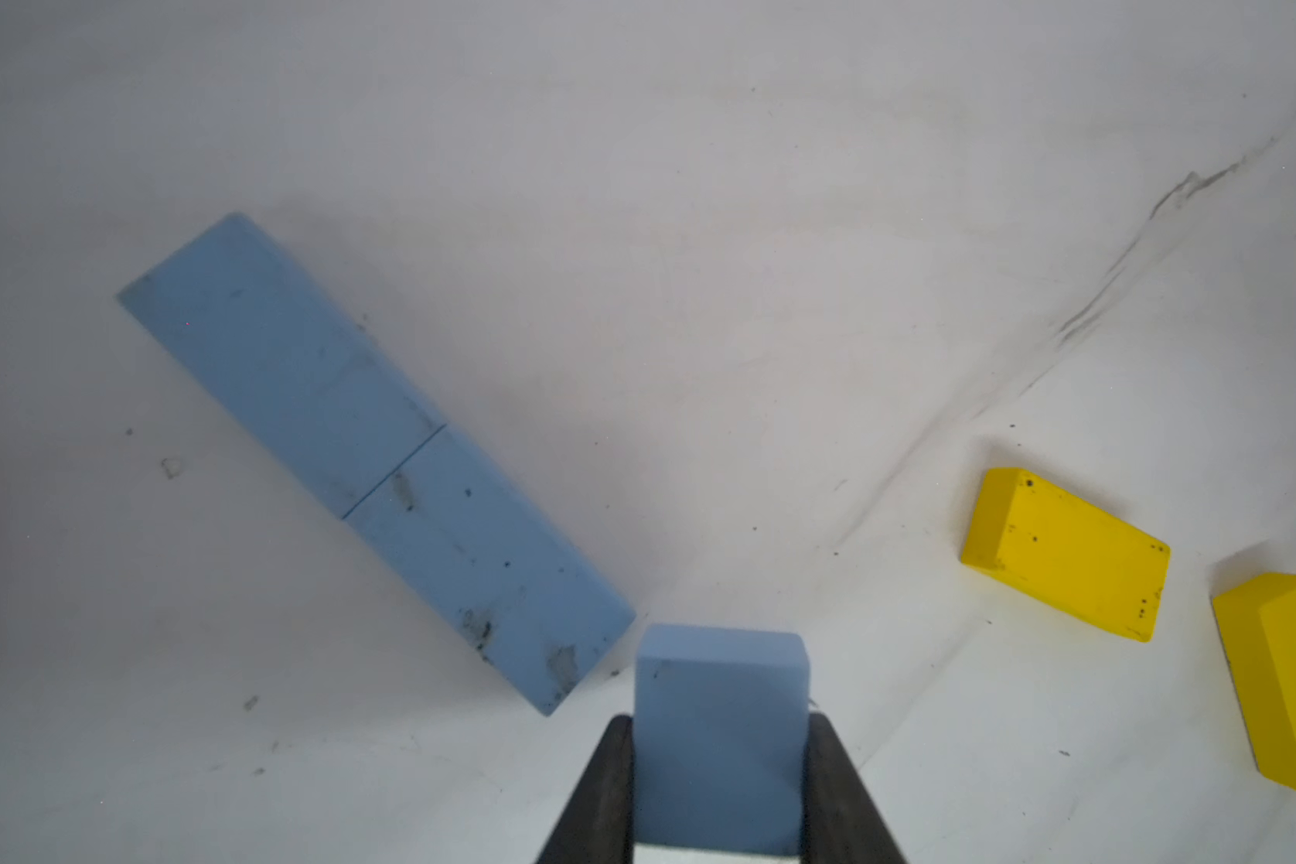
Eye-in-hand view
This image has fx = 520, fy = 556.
The camera is separated from the small blue block at x=720, y=723 by three inches.
By my estimate, the lone yellow block at x=1068, y=554 is six inches from the camera.
In terms of distance to the camera, between the blue bar at x=366, y=457 and the table at x=706, y=201 the larger belongs to the table.
